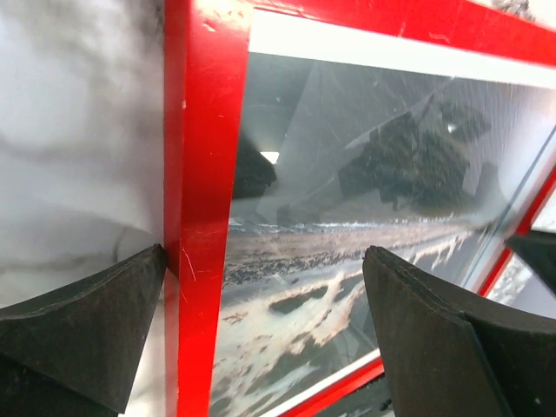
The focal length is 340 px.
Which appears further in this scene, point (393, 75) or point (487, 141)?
point (487, 141)

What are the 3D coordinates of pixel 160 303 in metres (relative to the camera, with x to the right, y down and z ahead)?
(-0.058, 0.044, 0.163)

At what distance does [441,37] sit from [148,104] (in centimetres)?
14.1

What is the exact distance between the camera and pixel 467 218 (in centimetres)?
31.7

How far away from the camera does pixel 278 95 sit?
134 millimetres

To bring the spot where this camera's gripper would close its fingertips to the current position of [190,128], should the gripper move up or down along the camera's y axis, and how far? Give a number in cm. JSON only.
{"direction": "up", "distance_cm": 4.6}

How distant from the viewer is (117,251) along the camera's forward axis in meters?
0.138

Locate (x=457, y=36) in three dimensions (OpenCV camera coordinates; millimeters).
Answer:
(89, -89, 169)

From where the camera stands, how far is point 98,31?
0.322 ft

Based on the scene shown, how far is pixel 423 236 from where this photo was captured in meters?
0.282

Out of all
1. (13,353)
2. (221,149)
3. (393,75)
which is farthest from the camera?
(393,75)

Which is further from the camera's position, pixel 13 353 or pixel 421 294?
pixel 421 294

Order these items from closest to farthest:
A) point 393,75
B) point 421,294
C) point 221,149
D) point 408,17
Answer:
1. point 421,294
2. point 221,149
3. point 408,17
4. point 393,75

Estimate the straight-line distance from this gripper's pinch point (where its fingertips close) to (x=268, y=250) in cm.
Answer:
3.2

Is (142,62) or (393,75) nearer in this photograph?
(142,62)

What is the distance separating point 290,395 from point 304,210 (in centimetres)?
20.6

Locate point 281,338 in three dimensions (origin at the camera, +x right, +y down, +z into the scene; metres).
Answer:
(0.000, 0.088, 0.239)

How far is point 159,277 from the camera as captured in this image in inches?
5.52

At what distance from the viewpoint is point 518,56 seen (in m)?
0.214

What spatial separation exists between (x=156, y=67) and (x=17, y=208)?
6.5 centimetres

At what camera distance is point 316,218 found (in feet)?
0.620

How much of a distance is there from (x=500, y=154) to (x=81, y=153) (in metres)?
0.313

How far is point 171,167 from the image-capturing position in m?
0.123

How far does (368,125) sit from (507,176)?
8.95 inches

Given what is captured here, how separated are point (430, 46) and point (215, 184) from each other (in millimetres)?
129

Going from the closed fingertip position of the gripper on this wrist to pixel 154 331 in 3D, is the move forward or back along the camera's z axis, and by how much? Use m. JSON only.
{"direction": "forward", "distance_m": 0.022}

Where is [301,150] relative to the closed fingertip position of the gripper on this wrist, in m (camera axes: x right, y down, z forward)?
(0.016, -0.047, 0.007)
